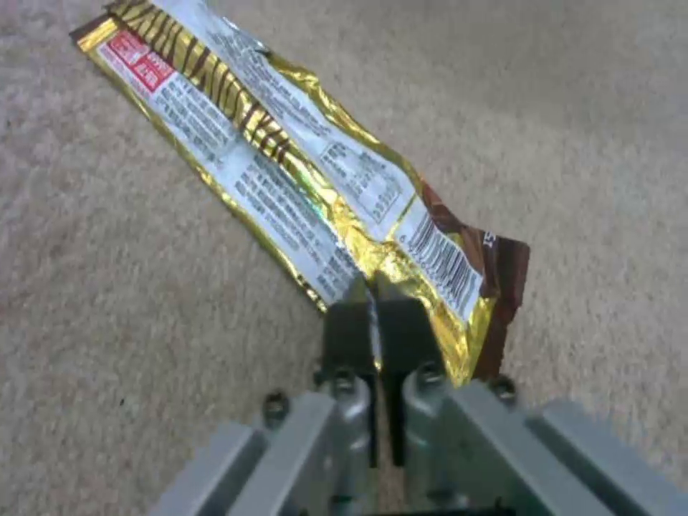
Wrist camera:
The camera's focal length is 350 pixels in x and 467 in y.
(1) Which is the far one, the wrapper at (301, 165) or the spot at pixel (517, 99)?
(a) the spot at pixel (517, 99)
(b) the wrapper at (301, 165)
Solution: a
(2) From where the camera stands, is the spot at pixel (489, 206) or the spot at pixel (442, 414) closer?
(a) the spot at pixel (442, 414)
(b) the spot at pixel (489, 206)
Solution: a
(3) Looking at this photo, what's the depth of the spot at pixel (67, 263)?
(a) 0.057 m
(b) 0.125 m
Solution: b
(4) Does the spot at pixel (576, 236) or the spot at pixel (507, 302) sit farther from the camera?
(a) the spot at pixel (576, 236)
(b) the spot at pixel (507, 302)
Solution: a
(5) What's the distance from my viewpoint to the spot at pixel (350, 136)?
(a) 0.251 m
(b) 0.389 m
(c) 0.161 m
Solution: c
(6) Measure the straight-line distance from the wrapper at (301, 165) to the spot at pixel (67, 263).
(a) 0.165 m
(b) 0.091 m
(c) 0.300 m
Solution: b
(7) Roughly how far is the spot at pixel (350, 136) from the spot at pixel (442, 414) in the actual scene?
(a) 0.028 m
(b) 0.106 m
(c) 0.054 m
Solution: b
